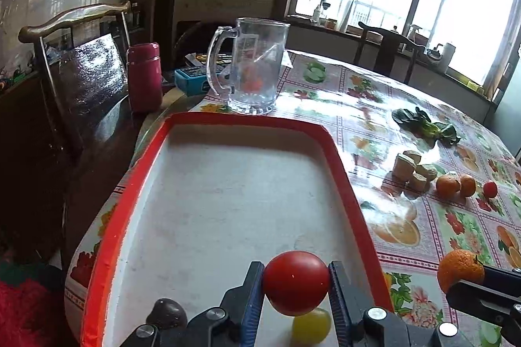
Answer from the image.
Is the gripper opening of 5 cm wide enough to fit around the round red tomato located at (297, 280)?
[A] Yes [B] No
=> A
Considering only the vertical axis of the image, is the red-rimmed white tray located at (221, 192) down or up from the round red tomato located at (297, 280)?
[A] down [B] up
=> B
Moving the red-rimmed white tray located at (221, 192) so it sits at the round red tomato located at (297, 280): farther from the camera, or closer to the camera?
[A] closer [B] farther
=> A
